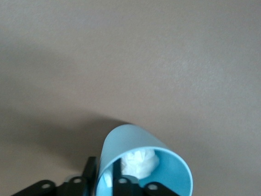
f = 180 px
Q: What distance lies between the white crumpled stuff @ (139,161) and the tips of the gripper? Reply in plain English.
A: That's about 1.6 inches.
